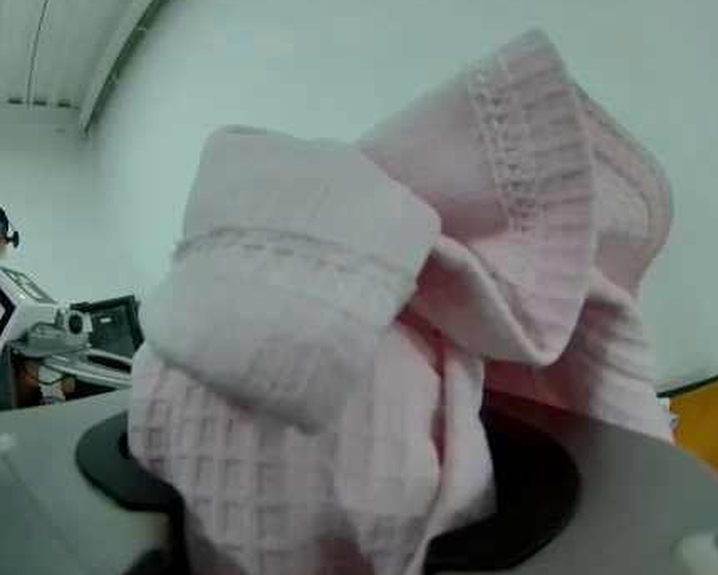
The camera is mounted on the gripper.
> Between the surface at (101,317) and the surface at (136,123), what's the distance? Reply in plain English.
approx 1.14m
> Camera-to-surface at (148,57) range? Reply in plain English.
It's roughly 0.81m from the lens.
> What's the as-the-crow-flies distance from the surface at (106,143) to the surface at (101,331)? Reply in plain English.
About 1.44m apart.
